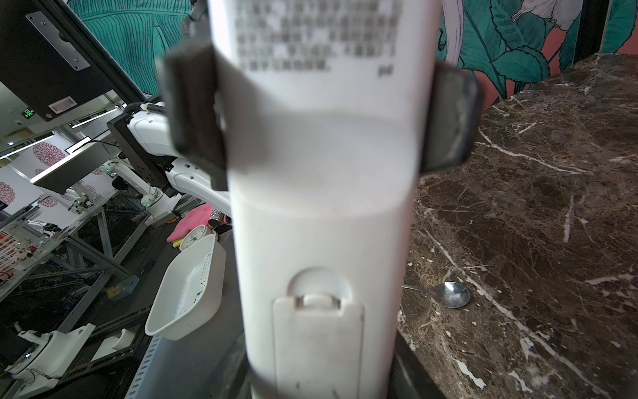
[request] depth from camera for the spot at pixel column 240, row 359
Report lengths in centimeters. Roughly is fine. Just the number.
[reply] 7
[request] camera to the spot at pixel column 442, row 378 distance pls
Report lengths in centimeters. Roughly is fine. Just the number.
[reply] 26
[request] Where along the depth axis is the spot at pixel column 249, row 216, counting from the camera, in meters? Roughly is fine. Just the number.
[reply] 0.05
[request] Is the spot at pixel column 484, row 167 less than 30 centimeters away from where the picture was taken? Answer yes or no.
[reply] No.
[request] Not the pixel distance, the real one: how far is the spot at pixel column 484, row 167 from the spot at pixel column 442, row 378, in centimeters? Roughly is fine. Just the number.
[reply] 37
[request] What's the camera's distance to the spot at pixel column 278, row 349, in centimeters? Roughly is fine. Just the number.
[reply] 6
